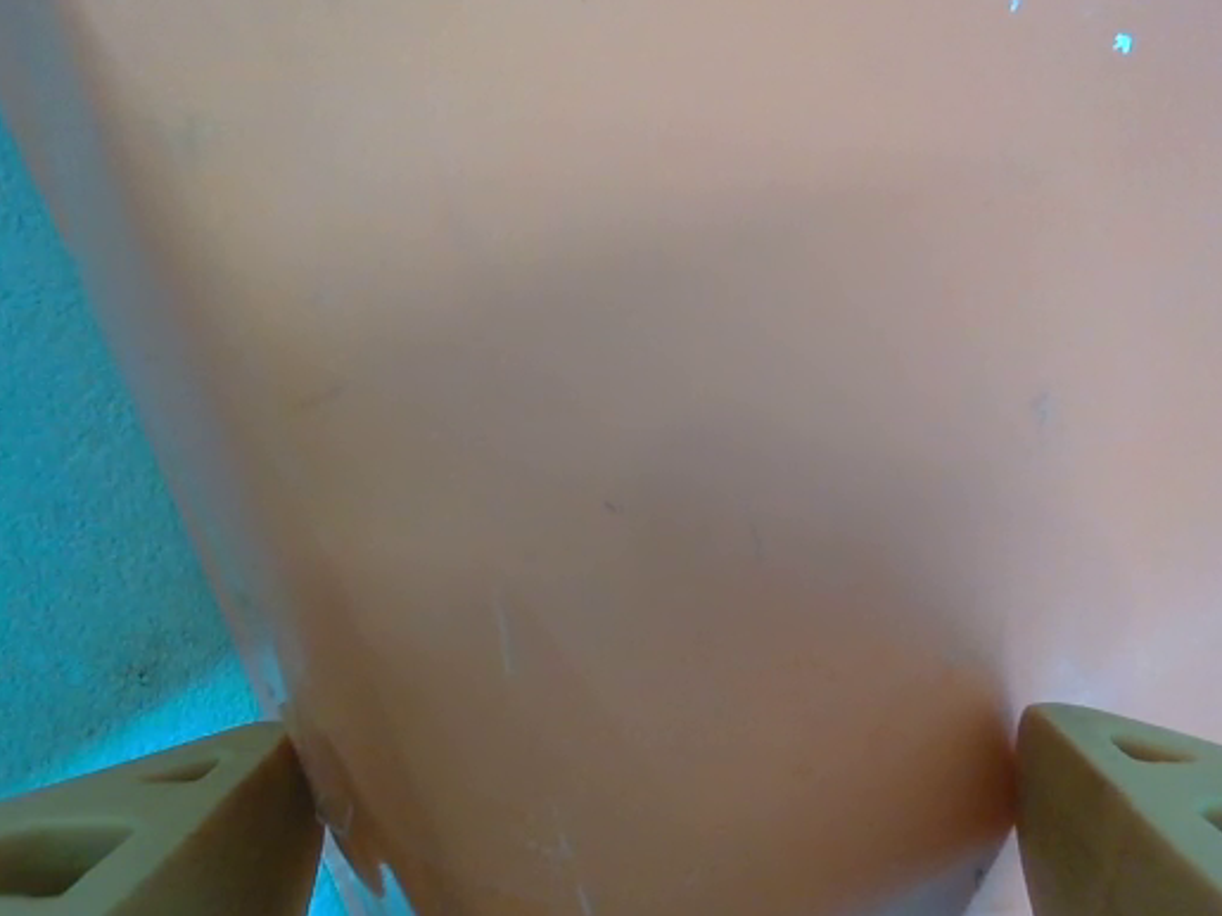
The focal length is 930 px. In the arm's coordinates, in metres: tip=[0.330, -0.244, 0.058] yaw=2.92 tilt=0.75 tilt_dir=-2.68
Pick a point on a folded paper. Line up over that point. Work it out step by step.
Folded paper: pixel (658, 328)
Going straight down, the gripper lands at: (655, 753)
Gap right in the image ≈ 0.003 m
Gap up in the image ≈ 0.043 m
Image right, in the arm's axes = (cos(yaw), sin(yaw)) = (cos(2.92), sin(2.92)) = (-0.976, 0.220)
Image up, in the arm's axes = (-sin(yaw), cos(yaw)) = (-0.220, -0.976)
Move = gap right · image right + gap up · image up = 0.003 · (-0.976, 0.220) + 0.043 · (-0.220, -0.976) = (-0.012, -0.041) m
Goal = tip + move = (0.330, -0.244) + (-0.012, -0.041) = (0.318, -0.285) m
Length of the move = √((-0.012)² + (-0.041)²) = 0.043 m
Already lined up (within 0.02 m)? 0.043 ≥ 0.02, so no
